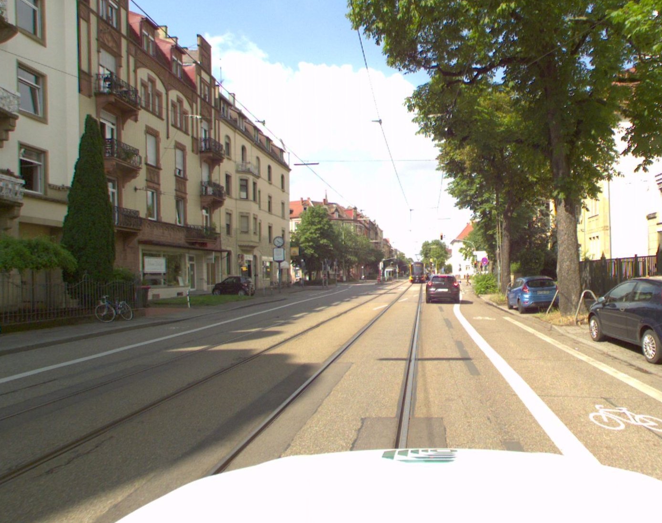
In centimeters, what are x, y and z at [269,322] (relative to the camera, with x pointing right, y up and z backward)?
(-189, -205, -1617)

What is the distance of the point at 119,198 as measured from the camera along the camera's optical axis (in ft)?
96.0

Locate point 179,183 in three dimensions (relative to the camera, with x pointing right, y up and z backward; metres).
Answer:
(-10.35, 5.44, -35.91)

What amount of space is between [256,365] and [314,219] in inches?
2825

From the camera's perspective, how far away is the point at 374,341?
412 inches

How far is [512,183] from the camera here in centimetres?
2311

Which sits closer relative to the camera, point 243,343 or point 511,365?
point 511,365

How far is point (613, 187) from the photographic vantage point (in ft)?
111

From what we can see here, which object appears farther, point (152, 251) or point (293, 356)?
point (152, 251)

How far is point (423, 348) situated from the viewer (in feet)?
30.4

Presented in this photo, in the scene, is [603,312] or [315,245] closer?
[603,312]

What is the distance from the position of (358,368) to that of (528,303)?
39.1ft

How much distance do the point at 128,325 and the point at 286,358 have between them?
9.91 metres

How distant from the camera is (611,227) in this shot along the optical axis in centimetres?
3379

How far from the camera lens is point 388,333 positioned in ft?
39.2

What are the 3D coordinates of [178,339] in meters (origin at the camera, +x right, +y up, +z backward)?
(-3.75, -1.98, -12.73)

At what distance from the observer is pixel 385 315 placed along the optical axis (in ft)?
56.5

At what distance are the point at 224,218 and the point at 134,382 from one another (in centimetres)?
3645

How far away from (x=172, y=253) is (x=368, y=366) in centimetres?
2938

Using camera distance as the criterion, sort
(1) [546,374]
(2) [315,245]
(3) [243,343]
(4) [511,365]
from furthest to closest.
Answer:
(2) [315,245] → (3) [243,343] → (4) [511,365] → (1) [546,374]

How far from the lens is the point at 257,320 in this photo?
17.7 metres

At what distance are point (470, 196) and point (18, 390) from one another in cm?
2980

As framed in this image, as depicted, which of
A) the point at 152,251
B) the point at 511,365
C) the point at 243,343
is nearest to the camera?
the point at 511,365
